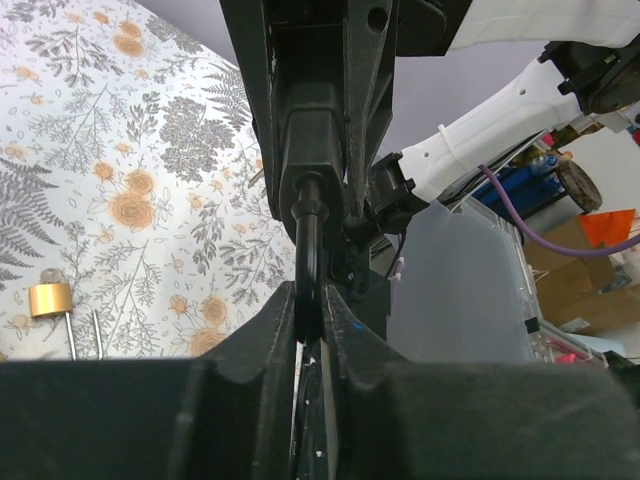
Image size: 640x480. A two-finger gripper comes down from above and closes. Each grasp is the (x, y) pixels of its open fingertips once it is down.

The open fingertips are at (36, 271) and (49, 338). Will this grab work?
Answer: Yes

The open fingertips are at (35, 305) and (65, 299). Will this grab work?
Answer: No

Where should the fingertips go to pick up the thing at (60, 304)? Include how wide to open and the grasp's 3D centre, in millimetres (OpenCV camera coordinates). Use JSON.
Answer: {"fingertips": [[13, 307], [84, 298]], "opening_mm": 52, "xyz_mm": [-226, 51, 335]}

